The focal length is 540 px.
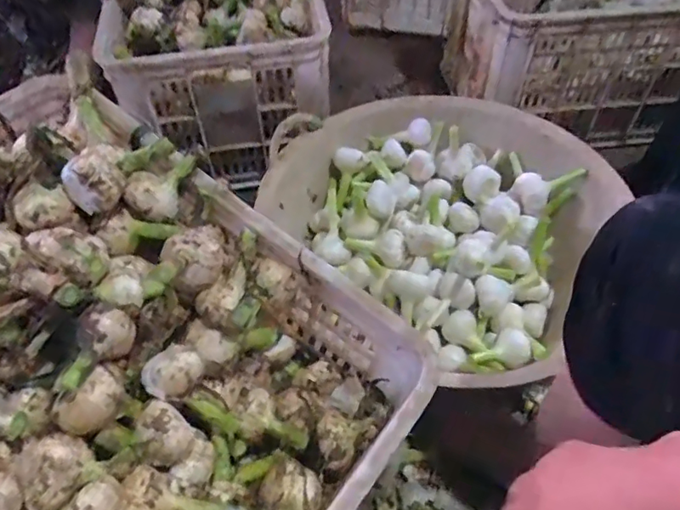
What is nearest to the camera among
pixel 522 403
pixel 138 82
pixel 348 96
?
pixel 522 403

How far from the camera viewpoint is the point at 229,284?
19.86 inches

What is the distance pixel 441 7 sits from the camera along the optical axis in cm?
116.9

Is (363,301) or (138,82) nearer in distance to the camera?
(363,301)

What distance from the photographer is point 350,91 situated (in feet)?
4.455

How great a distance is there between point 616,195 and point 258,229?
1.790 feet

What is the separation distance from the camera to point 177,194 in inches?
20.51

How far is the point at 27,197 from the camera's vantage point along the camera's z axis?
0.476 m

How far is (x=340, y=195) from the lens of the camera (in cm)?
87.0

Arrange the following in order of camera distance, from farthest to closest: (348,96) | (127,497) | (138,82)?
(348,96), (138,82), (127,497)

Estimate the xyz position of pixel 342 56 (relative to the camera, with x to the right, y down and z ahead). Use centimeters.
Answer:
(0.5, -48.7, 132.0)

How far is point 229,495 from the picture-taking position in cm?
45.9

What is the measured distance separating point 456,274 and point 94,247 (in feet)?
1.502

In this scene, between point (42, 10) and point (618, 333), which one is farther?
point (42, 10)

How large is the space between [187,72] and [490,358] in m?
0.586

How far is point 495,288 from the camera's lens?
72.2 centimetres

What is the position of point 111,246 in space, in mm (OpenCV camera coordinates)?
(-213, -8, 501)

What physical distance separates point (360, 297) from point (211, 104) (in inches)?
19.64

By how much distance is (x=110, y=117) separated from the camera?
22.22 inches

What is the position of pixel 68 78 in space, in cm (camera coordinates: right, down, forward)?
(-27.7, -18.0, 55.0)

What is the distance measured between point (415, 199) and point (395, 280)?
0.510 feet

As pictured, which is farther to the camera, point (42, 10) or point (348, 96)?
point (348, 96)

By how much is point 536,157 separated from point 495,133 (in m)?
0.077
